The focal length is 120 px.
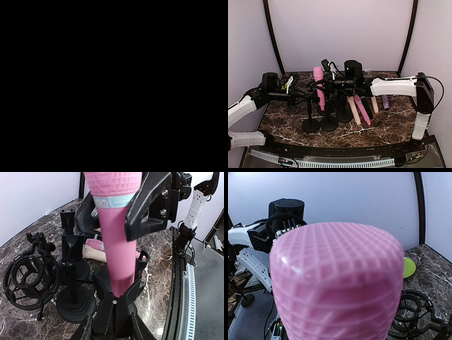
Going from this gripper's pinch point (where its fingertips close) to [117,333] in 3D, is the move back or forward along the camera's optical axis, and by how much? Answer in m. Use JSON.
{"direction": "back", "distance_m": 0.023}

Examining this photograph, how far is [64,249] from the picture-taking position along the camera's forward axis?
18.4cm

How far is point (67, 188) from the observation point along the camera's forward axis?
2.275ft

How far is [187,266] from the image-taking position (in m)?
0.482

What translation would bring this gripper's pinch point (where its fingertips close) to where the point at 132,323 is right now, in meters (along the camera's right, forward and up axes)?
(0.015, -0.013, 0.004)

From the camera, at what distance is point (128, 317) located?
8.2 cm

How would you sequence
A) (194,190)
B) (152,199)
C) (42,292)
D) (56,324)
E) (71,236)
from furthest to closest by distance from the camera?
(194,190)
(56,324)
(71,236)
(42,292)
(152,199)

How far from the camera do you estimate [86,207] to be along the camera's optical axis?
0.089 m

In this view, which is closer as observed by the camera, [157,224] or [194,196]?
[157,224]

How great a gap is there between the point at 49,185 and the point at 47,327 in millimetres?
679

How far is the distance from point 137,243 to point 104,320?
0.489 m

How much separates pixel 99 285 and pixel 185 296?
400 mm

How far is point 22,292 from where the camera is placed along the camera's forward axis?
0.953 feet

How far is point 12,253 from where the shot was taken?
1.239 feet

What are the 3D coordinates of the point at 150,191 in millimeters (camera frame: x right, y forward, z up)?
(30, 76, 47)

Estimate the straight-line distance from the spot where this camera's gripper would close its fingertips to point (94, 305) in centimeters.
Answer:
22.8

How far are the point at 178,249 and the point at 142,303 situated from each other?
0.378m

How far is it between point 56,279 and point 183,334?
0.389m

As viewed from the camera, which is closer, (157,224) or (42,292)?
(157,224)

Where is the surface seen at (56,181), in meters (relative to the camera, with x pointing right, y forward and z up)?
(-0.315, 0.571, 0.442)

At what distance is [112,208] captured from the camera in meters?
0.080

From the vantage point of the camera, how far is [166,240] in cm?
60.3

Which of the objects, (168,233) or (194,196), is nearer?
(194,196)

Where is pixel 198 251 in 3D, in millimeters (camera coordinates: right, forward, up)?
(544, 593, 27)

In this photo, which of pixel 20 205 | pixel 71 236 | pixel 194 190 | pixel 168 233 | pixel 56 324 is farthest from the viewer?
pixel 168 233

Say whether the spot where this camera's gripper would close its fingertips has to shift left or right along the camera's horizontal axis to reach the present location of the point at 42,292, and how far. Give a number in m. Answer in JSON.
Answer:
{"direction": "left", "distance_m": 0.091}

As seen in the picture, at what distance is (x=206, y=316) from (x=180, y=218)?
62.9 cm
